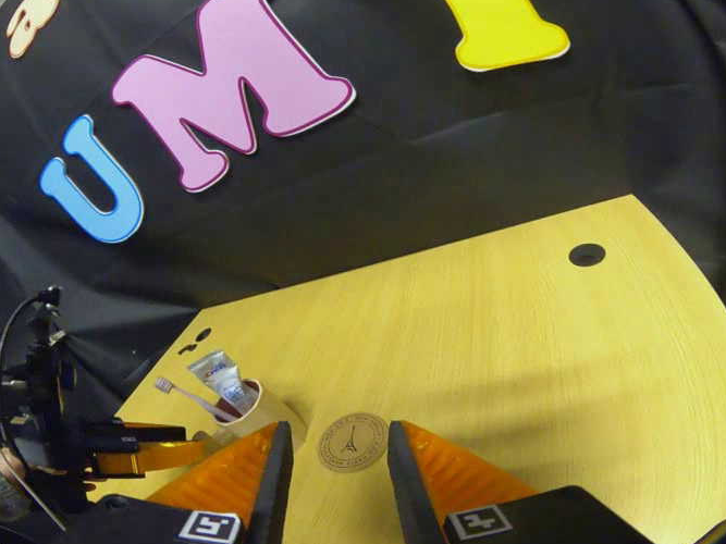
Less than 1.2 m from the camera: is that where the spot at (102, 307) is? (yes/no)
Yes
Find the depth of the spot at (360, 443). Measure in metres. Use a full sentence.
The spot at (360, 443) lies at roughly 0.329 m from the camera.
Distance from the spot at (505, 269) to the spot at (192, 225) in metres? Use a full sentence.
The real-world distance between the spot at (192, 225) and the spot at (505, 269) is approximately 0.576 m.
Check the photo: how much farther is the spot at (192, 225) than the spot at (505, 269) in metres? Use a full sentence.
The difference in camera distance, the spot at (192, 225) minus the spot at (505, 269), is 0.172 m.
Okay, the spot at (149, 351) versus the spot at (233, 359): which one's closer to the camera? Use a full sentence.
Comparing the spot at (149, 351) and the spot at (233, 359), the smaller distance from the camera belongs to the spot at (233, 359).
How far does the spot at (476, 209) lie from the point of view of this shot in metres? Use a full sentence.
The spot at (476, 209) has a depth from the camera of 0.524 m.
